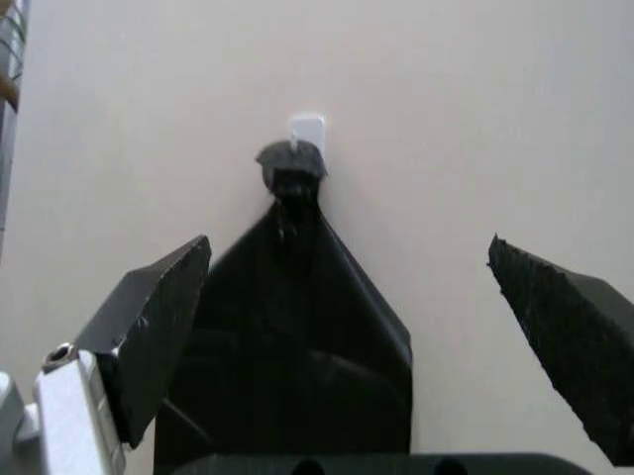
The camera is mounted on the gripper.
> How far does the camera sit from the wall hook seen at <307, 130>? (Unit: centimetres) Use a full sentence.
From the viewpoint of this photo, the wall hook seen at <307, 130> is 39.9 cm away.
> the depth at the spot at pixel <162, 153>? (Unit: centimetres) Use a full sentence.
Seen from the camera, the spot at pixel <162, 153> lies at a depth of 48.3 cm.
> What is the depth value of the spot at pixel <345, 415>? (Unit: centimetres) Use a full sentence.
In this image, the depth of the spot at pixel <345, 415> is roughly 32.1 cm.
> Tell me how far into the scene the spot at pixel <191, 443> sits, measured from the camera. (Unit: centimetres) Use a full sentence.
The distance from the camera to the spot at pixel <191, 443> is 37.5 cm.
> Please tell me the depth of the spot at pixel <174, 277> as seen from the camera. (Unit: centimetres) Use a full sentence.
Along the camera's viewing axis, the spot at pixel <174, 277> is 9.3 cm out.
> Which is farther away in this picture, the spot at pixel <492, 394> or the spot at pixel <76, 145>? Use a full sentence.
Comparing the spot at pixel <492, 394> with the spot at pixel <76, 145>, the object at greater depth is the spot at pixel <76, 145>.
> What's the distance to the spot at pixel <394, 108> from the camera position? (Unit: centimetres) Use a full sentence.
The camera depth at the spot at pixel <394, 108> is 36.7 cm.
